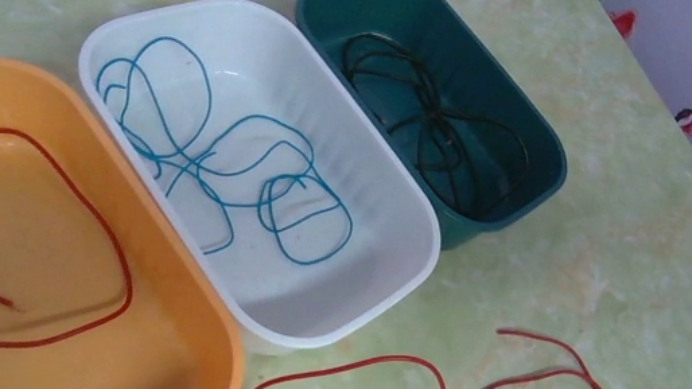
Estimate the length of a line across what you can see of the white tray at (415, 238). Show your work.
True size ≈ 24.6 cm
Edge pixels: (160, 9), (372, 318)
Size in the image = √((372 − 160)² + (318 − 9)²) = 375 px
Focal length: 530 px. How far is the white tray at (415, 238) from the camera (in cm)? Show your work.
Depth = focal length × true size ÷ size in the image = 530 × 24.6 ÷ 375 = 34.8 cm
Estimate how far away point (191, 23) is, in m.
0.370
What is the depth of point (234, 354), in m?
0.269
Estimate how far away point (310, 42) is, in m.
0.386
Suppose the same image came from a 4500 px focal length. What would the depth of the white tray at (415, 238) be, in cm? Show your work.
Depth = focal length × true size ÷ size in the image = 4500 × 24.6 ÷ 375 = 295.2 cm
